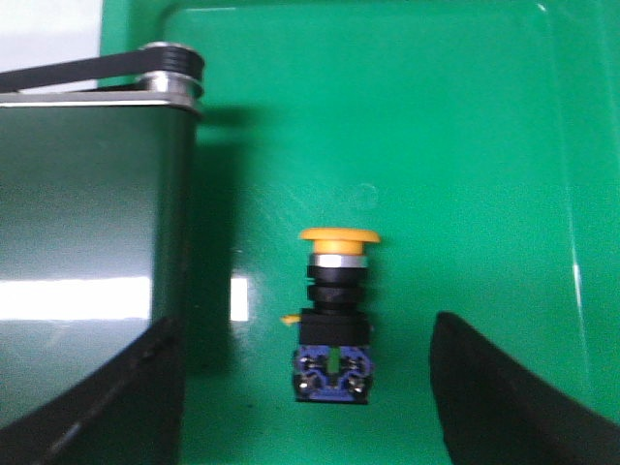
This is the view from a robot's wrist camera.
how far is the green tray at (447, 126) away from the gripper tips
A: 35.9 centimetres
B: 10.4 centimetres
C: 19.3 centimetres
C
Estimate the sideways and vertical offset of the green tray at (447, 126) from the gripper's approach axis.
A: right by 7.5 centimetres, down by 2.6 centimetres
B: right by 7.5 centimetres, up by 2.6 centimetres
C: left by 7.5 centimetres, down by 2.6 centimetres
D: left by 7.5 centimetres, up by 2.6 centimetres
B
